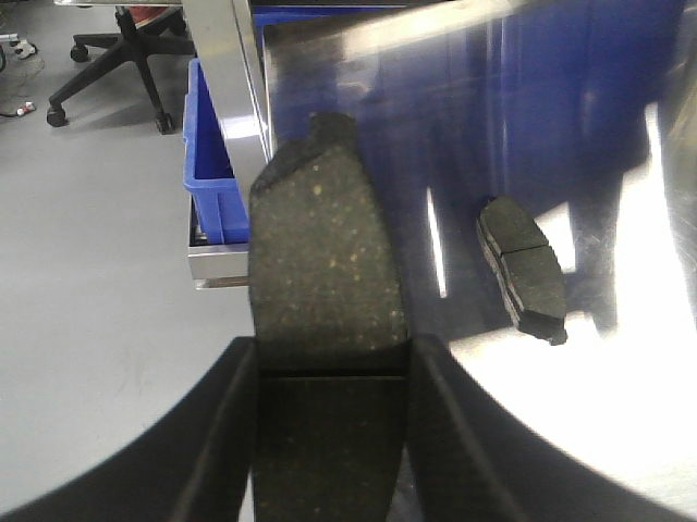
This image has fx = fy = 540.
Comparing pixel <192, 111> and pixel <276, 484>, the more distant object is pixel <192, 111>.
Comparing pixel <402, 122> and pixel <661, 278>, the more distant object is pixel <402, 122>.
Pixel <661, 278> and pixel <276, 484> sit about 0.320m from each other.
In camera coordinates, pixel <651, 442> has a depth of 0.291m.
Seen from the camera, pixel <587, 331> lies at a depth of 0.331m.
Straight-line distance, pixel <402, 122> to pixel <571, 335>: 0.226m.
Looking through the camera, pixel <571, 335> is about 0.331m away.
